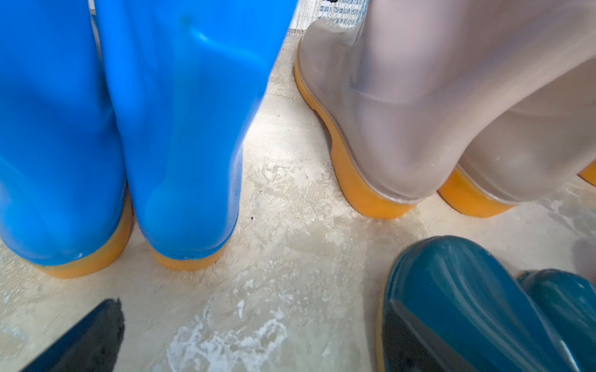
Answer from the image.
* **the blue heels at (116,221) camera depth (millimetres):** 136
* **depth of the spot at pixel (145,311) (millimetres):** 148
* **the spot at pixel (76,332) depth (from camera) (millimetres):** 68
* **depth at the spot at pixel (253,356) (millimetres):** 153
* **viewer distance to the spot at pixel (330,237) (millimetres):** 209
* **true distance the blue heels at (116,221) to the spot at pixel (145,311) (millimetres):** 53
* **the spot at pixel (419,333) camera depth (millimetres):** 92
